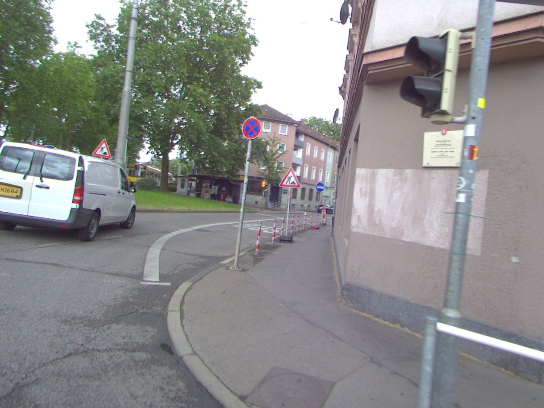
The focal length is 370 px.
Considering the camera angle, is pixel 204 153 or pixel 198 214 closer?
pixel 198 214

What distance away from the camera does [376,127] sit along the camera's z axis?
501cm

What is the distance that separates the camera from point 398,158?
4.72m

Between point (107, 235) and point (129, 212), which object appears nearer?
point (107, 235)

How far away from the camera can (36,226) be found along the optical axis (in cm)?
779

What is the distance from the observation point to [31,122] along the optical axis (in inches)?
2033

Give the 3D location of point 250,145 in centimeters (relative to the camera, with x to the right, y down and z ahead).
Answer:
(-208, -568, 3846)

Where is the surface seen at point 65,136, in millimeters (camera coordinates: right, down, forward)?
(-35830, -11335, 69237)

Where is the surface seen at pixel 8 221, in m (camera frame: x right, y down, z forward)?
(-4.98, 0.33, 7.61)

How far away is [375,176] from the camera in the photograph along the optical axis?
4.98 m

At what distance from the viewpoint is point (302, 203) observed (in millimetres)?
63393

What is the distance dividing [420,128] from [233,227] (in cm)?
1395

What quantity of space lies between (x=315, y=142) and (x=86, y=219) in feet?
192

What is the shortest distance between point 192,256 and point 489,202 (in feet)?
22.0

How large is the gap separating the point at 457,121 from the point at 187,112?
2987cm

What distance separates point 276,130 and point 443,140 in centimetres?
5440

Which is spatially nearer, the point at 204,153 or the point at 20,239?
the point at 20,239

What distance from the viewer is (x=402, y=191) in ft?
15.3

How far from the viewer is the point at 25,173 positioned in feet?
25.5

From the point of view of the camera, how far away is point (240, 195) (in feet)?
159

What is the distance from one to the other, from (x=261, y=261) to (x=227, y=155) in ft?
89.9

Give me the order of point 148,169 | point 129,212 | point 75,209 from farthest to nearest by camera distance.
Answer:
point 148,169, point 129,212, point 75,209

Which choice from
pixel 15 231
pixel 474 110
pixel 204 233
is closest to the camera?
pixel 474 110
